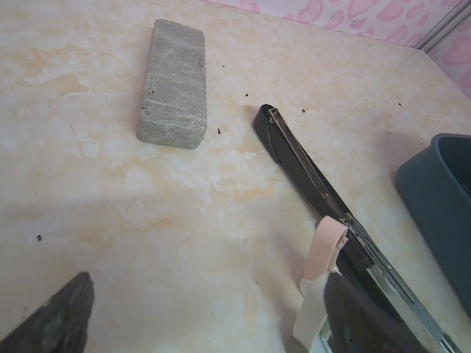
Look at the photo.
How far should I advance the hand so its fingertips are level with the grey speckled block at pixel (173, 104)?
approx. 168 millimeters
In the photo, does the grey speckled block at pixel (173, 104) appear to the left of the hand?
yes
